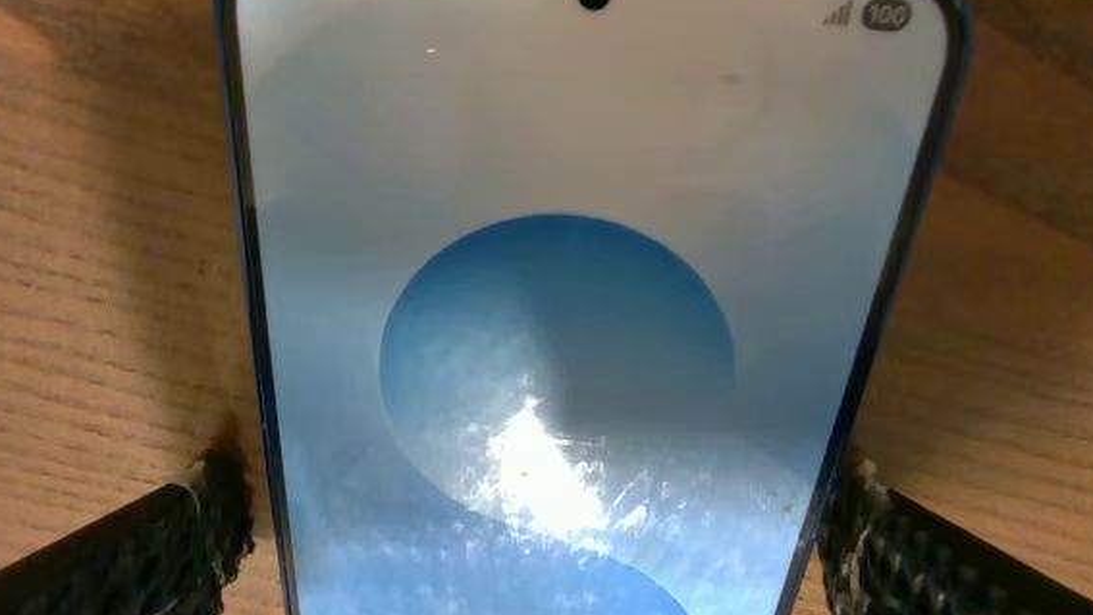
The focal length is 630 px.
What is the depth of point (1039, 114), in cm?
7.3
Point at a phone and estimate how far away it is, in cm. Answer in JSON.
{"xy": [590, 141], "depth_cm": 6.5}
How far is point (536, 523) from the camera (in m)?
0.08
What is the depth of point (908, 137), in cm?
6.6
